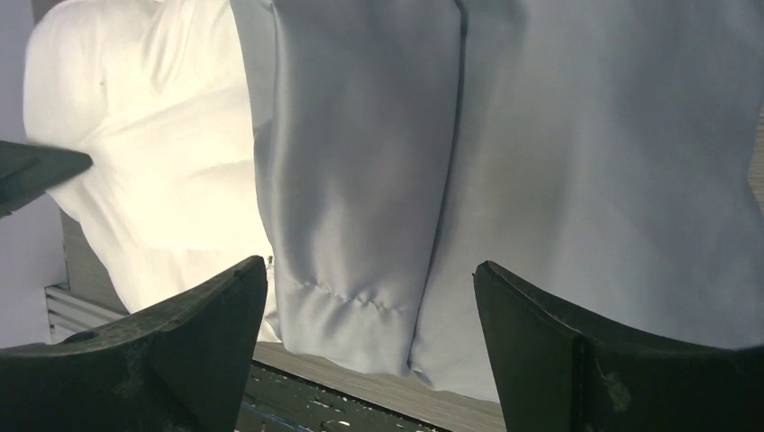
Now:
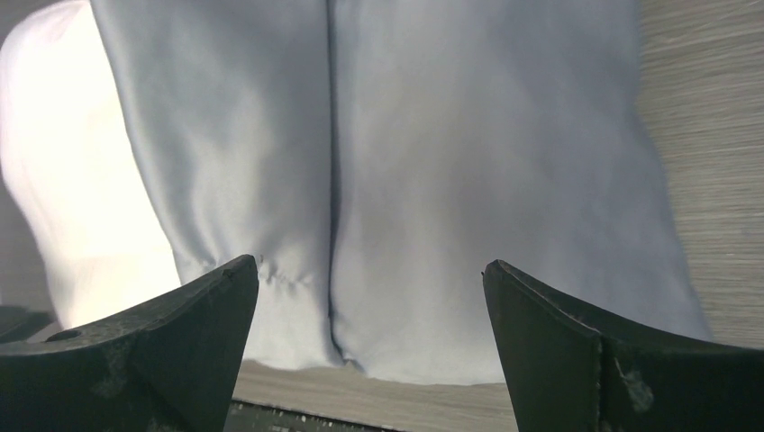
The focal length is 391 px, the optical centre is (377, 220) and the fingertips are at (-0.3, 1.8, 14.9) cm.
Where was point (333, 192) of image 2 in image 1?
[437, 232]
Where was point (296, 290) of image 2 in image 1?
[390, 315]
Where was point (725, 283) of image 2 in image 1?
out of view
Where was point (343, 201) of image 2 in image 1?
[442, 242]
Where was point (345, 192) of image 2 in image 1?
[445, 233]
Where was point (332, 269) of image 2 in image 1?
[423, 301]
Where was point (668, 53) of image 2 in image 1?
out of view
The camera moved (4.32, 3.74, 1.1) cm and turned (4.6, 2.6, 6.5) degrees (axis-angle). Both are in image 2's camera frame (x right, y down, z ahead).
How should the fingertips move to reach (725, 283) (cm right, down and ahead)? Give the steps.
In image 1: out of view, so can't triangulate
Depth ≈ 23.7 cm
Right of the camera ≈ 21.4 cm
Down from the camera ≈ 3.8 cm
Offset = (right, down, depth) - fingertips = (21.4, 3.8, 23.7) - (-0.3, 1.8, 14.9) = (21.7, 2.0, 8.8) cm
Between the fingers? no
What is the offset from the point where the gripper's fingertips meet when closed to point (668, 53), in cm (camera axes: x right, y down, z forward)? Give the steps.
In image 1: out of view, so can't triangulate
Depth ≈ 23.4 cm
Right of the camera ≈ 17.7 cm
Down from the camera ≈ -10.2 cm
Offset = (right, down, depth) - fingertips = (17.7, -10.2, 23.4) - (-0.3, 1.8, 14.9) = (18.0, -12.0, 8.5) cm
Between the fingers? no
